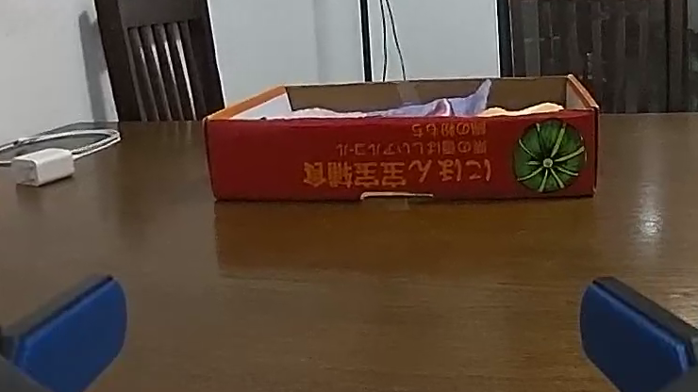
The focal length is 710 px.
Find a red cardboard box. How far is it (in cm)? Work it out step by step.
Pixel: (513, 154)
Endpoints: (206, 148), (597, 135)
Apparent size = sqrt((597 - 206)^2 + (148 - 135)^2) = 391 px
True size: about 31.8 cm
Distance from the camera = focal length * true size / apparent size = 710 * 31.8 / 391 = 57.7 cm
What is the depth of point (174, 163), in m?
0.751
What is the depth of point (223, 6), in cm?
165.2
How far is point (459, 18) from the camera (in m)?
2.165
